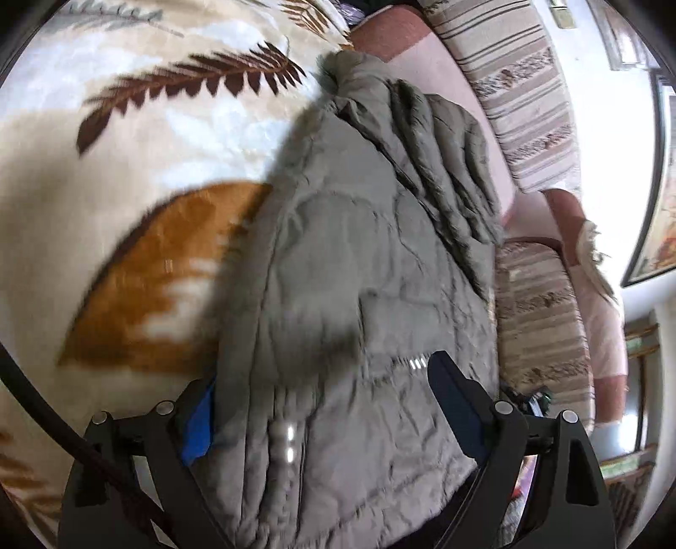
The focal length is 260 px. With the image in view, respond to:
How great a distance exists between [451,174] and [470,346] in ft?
0.780

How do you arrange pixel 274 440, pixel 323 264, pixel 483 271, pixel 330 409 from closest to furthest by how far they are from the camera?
pixel 274 440
pixel 330 409
pixel 323 264
pixel 483 271

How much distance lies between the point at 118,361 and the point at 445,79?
69.9 cm

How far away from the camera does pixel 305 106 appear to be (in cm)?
19.4

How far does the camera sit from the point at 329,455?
0.092m

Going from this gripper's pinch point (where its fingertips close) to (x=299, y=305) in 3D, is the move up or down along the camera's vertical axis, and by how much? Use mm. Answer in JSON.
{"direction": "up", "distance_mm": 25}

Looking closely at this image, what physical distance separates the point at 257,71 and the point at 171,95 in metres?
0.085

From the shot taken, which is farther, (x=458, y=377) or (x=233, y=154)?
(x=233, y=154)

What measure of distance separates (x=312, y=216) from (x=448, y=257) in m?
0.269

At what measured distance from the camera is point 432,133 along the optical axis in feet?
0.743

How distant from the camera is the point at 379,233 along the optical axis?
0.180m

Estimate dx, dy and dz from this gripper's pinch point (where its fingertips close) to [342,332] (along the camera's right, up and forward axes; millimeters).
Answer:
(3, 11, -8)

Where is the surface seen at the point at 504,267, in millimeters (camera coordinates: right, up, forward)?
(616, 57, 808)

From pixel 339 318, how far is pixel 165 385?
85 mm

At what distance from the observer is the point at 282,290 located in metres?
0.103

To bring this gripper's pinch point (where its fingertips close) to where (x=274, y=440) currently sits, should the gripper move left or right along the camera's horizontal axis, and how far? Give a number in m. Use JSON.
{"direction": "left", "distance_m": 0.022}

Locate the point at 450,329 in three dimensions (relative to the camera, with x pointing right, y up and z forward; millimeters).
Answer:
(128, -53, 269)

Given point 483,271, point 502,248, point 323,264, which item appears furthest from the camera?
point 502,248

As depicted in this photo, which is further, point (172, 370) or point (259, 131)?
point (259, 131)

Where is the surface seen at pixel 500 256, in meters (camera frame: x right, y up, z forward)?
(0.612, 0.096, 0.831)

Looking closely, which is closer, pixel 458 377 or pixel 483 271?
pixel 458 377

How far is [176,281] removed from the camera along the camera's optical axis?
0.095 metres

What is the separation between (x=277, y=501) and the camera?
0.067 m

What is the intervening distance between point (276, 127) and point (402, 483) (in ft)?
0.903

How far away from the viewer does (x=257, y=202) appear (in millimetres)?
142

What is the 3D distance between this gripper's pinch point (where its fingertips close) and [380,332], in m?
0.039

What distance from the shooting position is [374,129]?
0.660 feet
